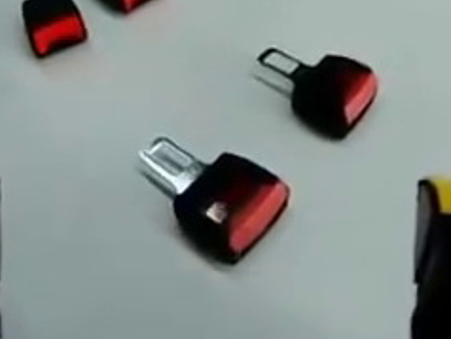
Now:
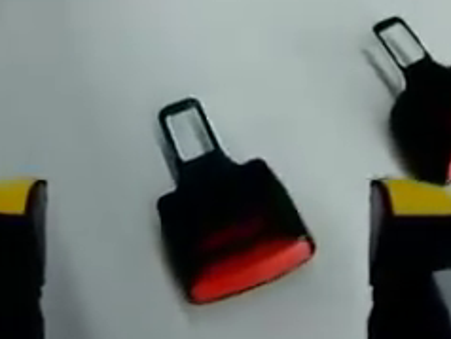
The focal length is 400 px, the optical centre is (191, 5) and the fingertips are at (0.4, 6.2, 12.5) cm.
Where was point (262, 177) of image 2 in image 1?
[233, 161]
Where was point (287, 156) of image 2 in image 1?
[236, 152]
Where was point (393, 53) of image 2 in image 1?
[277, 69]
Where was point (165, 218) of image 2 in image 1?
[178, 215]
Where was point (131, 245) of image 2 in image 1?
[158, 245]
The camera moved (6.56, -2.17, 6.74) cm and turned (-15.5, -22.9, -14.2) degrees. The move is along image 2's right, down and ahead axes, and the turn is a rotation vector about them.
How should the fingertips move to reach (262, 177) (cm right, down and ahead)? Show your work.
In image 1: (233, 161)
Lens distortion: significant, but it mostly cancels in the depth
Without the rotation = (233, 161) rotated by (15.5, 22.9, 14.2) degrees = (371, 82)
Shift in x = 371 − 262 = 109 px
Pixels from centre = 371 − 191 = 180 px
Depth = (focal length × move right − pixels from centre × move ahead) / shift = (400 × 6.56 − 180 × 6.74) / 109 = (2624 − 1213.2) / 109 = 1410.8 / 109 = 12.9 cm
Right of the camera ≈ 2.5 cm
Down from the camera ≈ 6.0 cm
Offset = (right, down, depth) − fingertips = (2.5, 6.0, 12.9) − (0.4, 6.2, 12.5) = (2.1, -0.2, 0.4) cm
Would closing now pinch that exact spot? maybe
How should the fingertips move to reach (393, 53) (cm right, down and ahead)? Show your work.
In image 1: (277, 69)
Lens distortion: too large to triangulate
Estimated depth ≈ 18.0 cm
Right of the camera ≈ 10.1 cm
Down from the camera ≈ 2.4 cm
Offset = (right, down, depth) − fingertips = (10.1, 2.4, 18.0) − (0.4, 6.2, 12.5) = (9.7, -3.8, 5.5) cm
Would closing now pinch that exact spot? no
